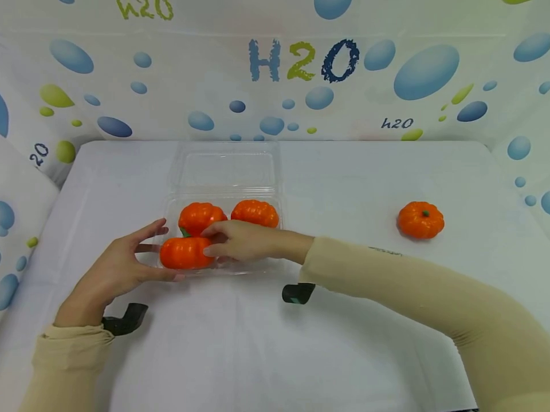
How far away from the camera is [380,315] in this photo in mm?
465

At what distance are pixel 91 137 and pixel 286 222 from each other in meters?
0.497

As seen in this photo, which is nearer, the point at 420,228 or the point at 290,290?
the point at 290,290

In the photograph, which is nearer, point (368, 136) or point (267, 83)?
point (267, 83)

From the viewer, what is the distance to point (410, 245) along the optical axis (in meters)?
0.536

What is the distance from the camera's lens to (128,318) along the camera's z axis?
37.9 centimetres

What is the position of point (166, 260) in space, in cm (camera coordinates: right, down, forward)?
(-16.4, 9.1, 42.0)

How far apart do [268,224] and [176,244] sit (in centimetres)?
14.8

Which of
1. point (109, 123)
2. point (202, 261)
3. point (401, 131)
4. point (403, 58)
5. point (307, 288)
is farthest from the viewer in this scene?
point (401, 131)

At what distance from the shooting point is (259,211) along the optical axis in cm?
46.4

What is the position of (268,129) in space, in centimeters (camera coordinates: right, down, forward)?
(-1.6, -19.8, 63.9)

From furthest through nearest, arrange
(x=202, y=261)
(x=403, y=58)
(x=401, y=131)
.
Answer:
(x=401, y=131), (x=403, y=58), (x=202, y=261)

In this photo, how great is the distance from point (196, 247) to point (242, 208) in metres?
0.106

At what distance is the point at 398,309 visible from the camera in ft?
0.953

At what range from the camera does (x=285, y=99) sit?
1.863ft

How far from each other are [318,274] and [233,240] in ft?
0.421

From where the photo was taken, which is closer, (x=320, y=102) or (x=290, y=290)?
(x=290, y=290)

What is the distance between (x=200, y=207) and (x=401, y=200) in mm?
431

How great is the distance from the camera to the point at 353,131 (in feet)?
2.211

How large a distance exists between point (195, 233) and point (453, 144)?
697mm

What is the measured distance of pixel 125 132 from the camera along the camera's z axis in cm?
63.1

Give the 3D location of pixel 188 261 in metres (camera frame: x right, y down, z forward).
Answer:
(-0.129, 0.092, 0.416)

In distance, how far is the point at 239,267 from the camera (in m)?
0.482
